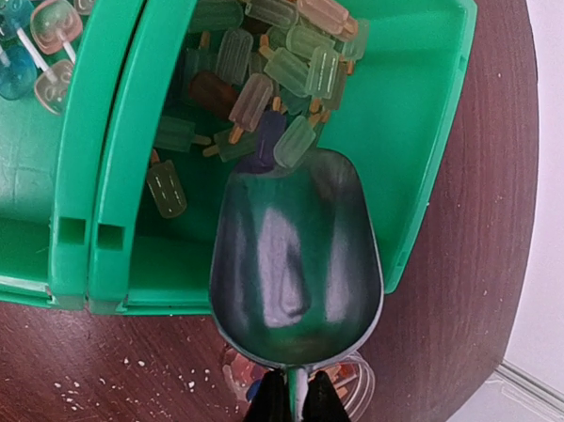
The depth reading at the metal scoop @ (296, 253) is 4 inches.
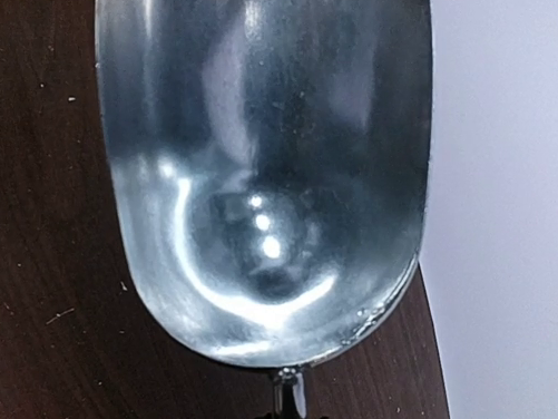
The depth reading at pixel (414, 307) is 19 inches.
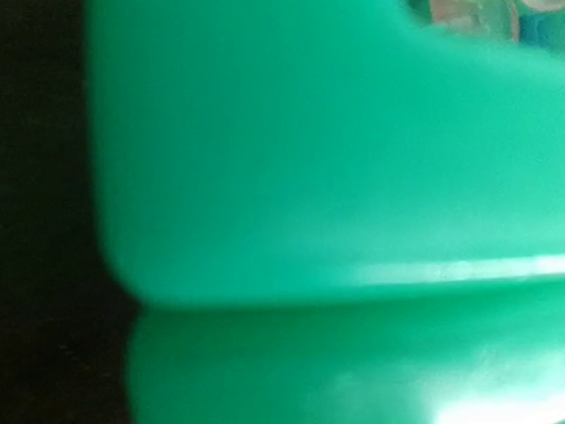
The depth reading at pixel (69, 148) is 3 inches.
